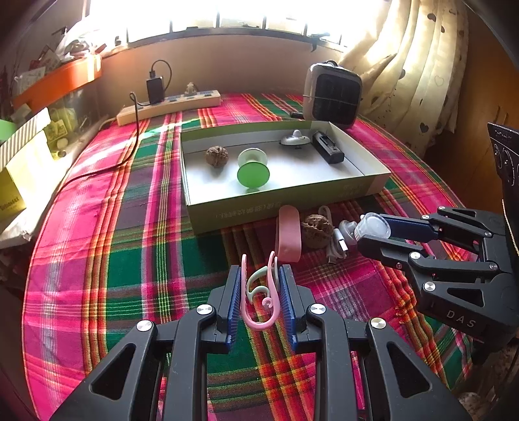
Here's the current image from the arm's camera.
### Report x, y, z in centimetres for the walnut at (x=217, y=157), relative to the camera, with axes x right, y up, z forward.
(-4.9, 7.2, 21.8)

